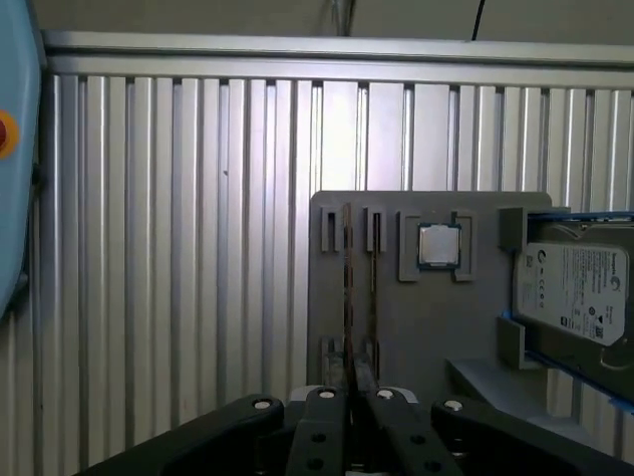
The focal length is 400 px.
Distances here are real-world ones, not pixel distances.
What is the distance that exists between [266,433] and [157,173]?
283 mm

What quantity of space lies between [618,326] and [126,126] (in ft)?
1.254

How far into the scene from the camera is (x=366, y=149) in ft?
1.108

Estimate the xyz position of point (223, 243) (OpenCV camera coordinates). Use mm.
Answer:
(-80, 5, 338)

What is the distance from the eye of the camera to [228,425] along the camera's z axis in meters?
0.096

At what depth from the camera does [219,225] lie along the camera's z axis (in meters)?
0.338

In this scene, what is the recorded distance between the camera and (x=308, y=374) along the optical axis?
0.341 metres

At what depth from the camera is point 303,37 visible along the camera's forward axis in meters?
0.335

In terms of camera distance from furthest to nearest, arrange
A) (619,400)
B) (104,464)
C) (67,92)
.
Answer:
(67,92)
(619,400)
(104,464)

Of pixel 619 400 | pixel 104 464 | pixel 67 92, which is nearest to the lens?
pixel 104 464

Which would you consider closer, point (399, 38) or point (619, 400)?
point (619, 400)

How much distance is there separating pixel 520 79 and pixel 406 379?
274mm

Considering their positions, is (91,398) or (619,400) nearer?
(619,400)

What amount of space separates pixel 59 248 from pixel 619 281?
1.339 ft

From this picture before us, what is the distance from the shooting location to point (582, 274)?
25.0cm

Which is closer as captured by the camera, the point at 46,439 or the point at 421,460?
the point at 421,460

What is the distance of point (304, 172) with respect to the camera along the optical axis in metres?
0.337

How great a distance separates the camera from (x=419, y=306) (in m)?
0.335

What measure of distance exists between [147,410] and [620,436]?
0.420 m

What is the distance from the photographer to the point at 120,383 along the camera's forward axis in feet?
1.113

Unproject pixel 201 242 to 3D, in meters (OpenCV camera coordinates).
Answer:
(-0.099, 0.004, 0.338)

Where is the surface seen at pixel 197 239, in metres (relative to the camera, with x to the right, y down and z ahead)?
(-0.102, 0.001, 0.338)

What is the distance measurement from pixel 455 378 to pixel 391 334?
0.061m
